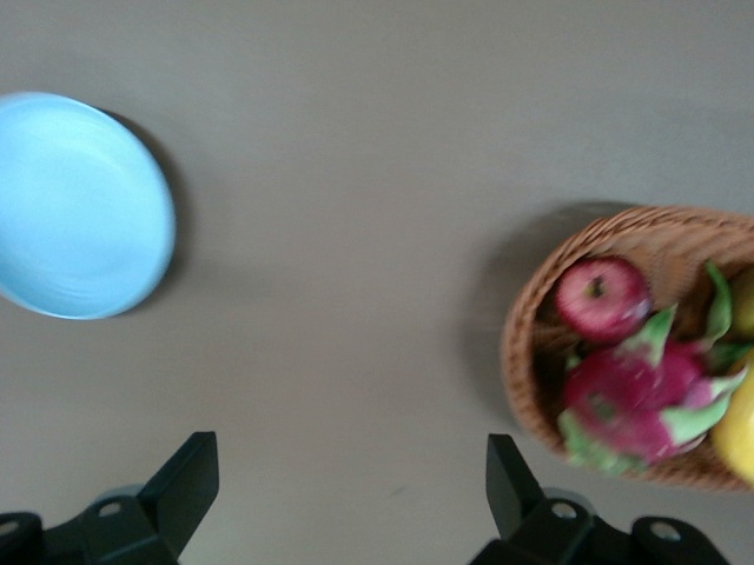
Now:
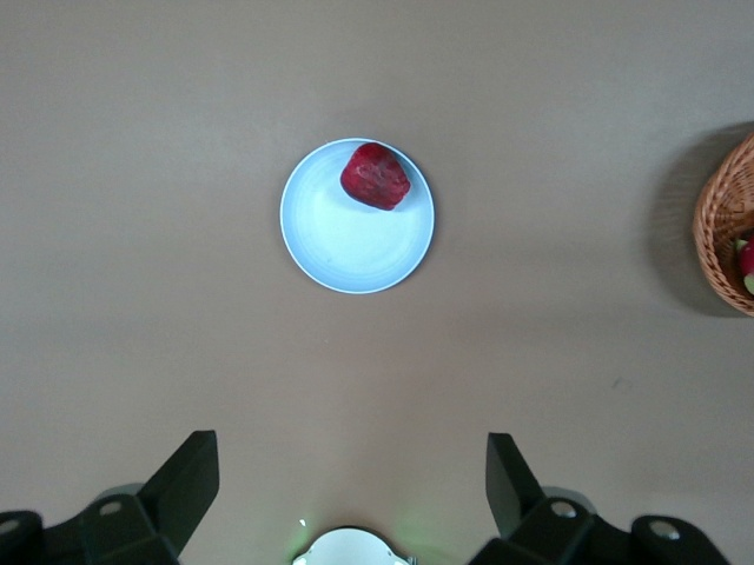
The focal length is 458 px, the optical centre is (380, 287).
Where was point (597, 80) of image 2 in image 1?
[429, 97]
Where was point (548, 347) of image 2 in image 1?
[318, 432]
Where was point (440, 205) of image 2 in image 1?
[194, 220]
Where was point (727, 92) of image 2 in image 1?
[593, 155]
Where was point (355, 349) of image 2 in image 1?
[64, 385]
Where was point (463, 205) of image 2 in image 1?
[226, 227]
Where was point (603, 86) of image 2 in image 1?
[436, 107]
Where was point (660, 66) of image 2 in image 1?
[514, 98]
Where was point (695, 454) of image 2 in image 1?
out of view
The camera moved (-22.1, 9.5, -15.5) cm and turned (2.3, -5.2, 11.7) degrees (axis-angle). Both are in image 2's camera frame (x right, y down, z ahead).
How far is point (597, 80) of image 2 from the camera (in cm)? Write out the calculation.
Same point in image 1: (429, 97)
Lens distortion: small
Without the rotation = (429, 97) rotated by (-2.3, 5.2, -11.7) degrees = (432, 106)
Parallax in x = 432 - 597 = -165 px
Pixels from centre = 432 - 380 = 52 px
Depth = (focal length * move right - pixels from centre * move ahead) / parallax = (458 * (-22.1) - 52 * (-15.5)) / (-165) = (-10121.8 - (-806)) / (-165) = -9315.8 / (-165) = 56.5 cm
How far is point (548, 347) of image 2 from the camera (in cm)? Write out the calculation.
Same point in image 1: (318, 432)
Lens distortion: small
Without the rotation = (318, 432) rotated by (-2.3, 5.2, -11.7) degrees = (392, 457)
Parallax in x = 392 - 548 = -156 px
Pixels from centre = 392 - 380 = 12 px
Depth = (focal length * move right - pixels from centre * move ahead) / parallax = (458 * (-22.1) - 12 * (-15.5)) / (-156) = (-10121.8 - (-186)) / (-156) = -9935.8 / (-156) = 63.7 cm
